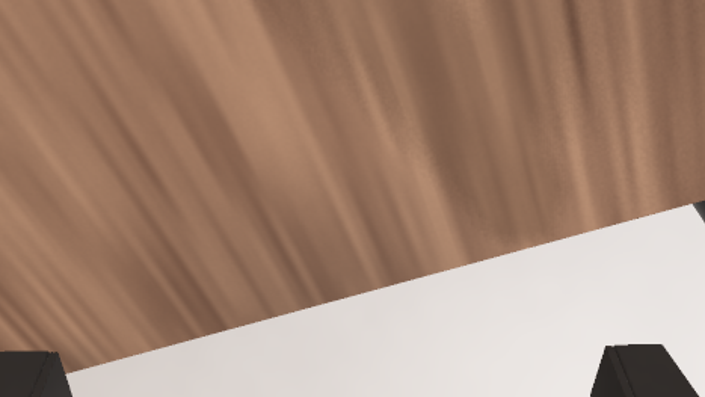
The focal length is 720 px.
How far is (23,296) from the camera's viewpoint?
13.6cm

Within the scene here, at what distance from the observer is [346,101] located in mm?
113

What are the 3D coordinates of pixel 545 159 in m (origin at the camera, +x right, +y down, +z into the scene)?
(0.032, -0.007, 0.120)

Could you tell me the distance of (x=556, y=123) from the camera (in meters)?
0.116

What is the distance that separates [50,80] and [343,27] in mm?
45

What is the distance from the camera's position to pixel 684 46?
0.108 metres

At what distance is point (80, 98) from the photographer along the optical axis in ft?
0.365

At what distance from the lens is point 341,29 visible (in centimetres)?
10.5

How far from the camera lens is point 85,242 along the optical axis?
12.9 centimetres

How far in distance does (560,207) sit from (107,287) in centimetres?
8.4

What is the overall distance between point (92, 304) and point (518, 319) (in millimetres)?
984

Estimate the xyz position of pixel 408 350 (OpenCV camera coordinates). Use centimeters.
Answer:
(8.5, 23.1, 110.0)

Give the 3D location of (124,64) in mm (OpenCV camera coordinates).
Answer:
(-34, -20, 108)

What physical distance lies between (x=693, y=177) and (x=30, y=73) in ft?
0.356

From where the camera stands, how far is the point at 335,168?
12.0 centimetres

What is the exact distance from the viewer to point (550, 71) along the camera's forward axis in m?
0.110
